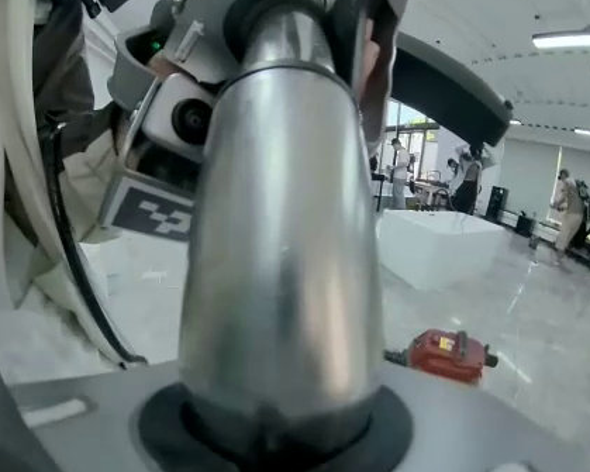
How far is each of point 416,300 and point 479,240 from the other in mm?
1025

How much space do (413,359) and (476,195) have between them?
9.037 ft

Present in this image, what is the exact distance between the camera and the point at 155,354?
0.961m

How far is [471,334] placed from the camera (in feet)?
4.060

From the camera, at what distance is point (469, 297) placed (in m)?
1.666

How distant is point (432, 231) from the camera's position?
161.9 centimetres

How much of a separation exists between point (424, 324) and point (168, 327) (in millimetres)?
1777

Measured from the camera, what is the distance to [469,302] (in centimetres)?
159.9

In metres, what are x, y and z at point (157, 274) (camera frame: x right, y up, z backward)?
(-1.278, -0.354, -1.726)

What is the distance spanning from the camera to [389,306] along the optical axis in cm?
155.8

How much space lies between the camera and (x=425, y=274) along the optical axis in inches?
66.68

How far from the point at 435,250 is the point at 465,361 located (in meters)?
1.230

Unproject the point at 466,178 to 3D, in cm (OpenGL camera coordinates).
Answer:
(226.6, 75.9, -233.5)

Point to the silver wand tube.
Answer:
(282,245)

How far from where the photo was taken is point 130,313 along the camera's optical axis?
3.938 feet
